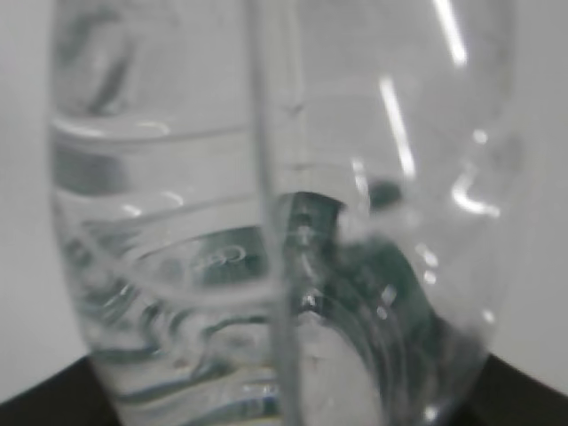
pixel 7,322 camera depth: 27.0 centimeters
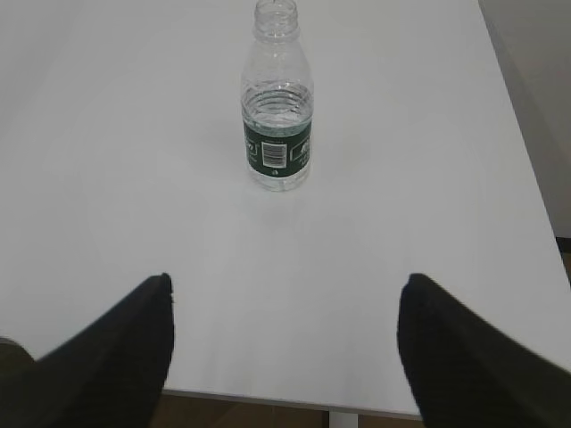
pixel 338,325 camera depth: 34.4 centimeters
